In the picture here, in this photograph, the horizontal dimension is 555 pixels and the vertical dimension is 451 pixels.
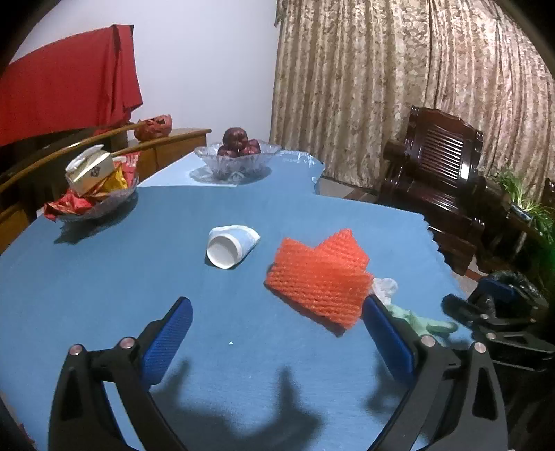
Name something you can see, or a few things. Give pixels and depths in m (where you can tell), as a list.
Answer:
- blue tablecloth (104,278): 0.259 m
- orange foam net (317,281)
- crushed white paper cup (231,245): 0.296 m
- glove (423,323): 0.206 m

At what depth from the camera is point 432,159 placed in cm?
131.9

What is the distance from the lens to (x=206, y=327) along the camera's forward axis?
22.3 centimetres

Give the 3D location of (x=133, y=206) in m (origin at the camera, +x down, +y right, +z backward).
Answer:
(-0.077, -0.372, -0.454)

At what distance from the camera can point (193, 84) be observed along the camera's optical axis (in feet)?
4.40

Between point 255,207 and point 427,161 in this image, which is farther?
point 427,161

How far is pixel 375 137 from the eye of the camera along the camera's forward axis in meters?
1.77

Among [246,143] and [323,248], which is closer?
[323,248]

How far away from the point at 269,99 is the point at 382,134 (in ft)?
4.43

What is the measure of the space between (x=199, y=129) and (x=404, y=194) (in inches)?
55.36

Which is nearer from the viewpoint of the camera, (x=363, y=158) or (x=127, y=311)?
(x=127, y=311)

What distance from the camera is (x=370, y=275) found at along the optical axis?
210 mm

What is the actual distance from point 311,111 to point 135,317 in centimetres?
235.8

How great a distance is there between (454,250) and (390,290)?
1218 mm

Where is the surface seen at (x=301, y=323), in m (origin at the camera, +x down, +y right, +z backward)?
(0.104, 0.028, -0.236)

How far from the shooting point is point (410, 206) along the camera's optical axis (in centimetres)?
112.0

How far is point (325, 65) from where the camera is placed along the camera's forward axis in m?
1.65

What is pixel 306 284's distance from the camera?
246mm
